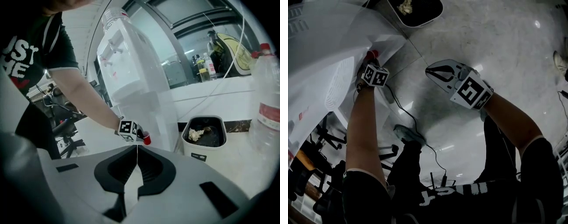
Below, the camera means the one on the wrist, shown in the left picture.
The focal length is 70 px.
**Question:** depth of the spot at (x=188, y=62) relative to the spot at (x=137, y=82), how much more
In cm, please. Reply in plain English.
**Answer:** About 24.8 cm.

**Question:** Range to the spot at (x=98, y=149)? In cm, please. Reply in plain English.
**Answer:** 36.7 cm.

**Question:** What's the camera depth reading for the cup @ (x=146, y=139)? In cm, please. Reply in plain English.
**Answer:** The camera is 40.1 cm from the cup @ (x=146, y=139).

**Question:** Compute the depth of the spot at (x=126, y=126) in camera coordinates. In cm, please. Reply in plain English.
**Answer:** Close to 26.9 cm.

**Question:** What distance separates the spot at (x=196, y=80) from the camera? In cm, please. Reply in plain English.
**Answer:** That's 47.9 cm.

